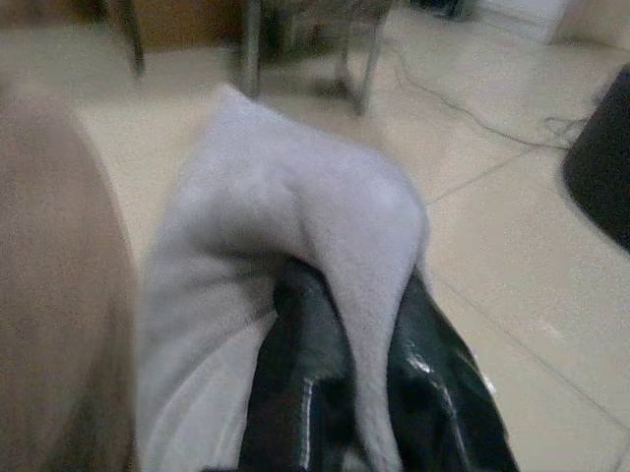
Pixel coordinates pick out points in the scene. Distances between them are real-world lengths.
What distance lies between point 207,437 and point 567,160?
4.315 feet

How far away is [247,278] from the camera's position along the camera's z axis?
10.0 cm

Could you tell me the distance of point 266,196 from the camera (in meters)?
0.088

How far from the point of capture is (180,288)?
0.108 meters

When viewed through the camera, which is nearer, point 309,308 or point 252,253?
point 309,308

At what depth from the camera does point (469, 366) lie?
0.058 meters

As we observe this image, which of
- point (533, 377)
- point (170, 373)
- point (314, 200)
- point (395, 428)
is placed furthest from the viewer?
point (533, 377)

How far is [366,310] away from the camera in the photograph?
6.5cm

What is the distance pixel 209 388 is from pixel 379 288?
0.059 m

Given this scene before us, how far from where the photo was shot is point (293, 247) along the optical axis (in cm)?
8.2

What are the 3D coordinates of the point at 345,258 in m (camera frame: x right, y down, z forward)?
(0.005, 0.004, 0.072)

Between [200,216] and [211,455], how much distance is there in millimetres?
56

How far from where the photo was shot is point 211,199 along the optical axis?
0.102m

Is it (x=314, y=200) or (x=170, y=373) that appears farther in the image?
(x=170, y=373)

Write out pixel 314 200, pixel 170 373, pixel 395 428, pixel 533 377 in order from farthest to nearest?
pixel 533 377, pixel 170 373, pixel 314 200, pixel 395 428

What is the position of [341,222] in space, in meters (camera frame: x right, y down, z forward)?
(0.004, -0.002, 0.075)

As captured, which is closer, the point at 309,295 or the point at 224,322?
the point at 309,295

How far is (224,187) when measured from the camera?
100 millimetres

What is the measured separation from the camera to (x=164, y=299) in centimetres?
10.9

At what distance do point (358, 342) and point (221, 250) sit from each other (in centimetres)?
4.7

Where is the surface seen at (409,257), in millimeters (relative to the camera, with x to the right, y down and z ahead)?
(16, 4, 69)

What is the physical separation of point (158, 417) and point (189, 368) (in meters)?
0.014
